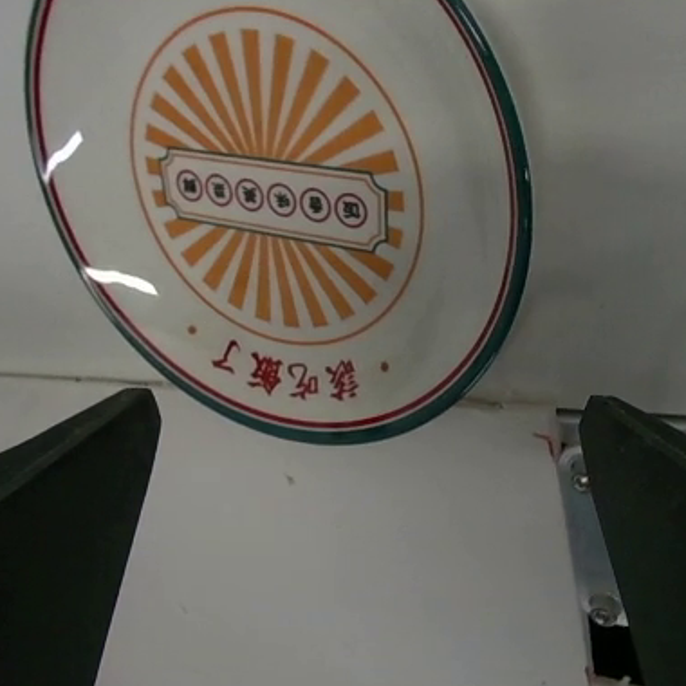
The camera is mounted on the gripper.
I need to move sideways to line up with the plate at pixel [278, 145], and the move is 3.0 cm to the left.
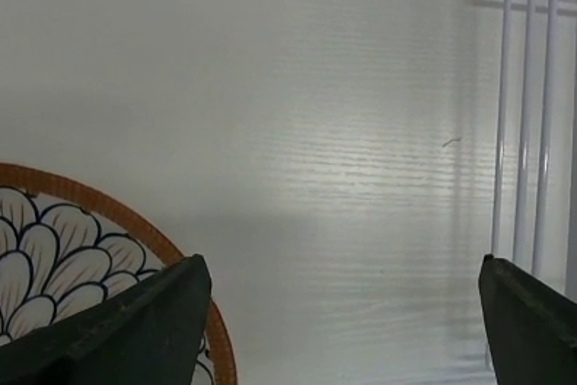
I need to move sideways to line up with the plate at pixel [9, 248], and the move is 14.5 cm to the left.
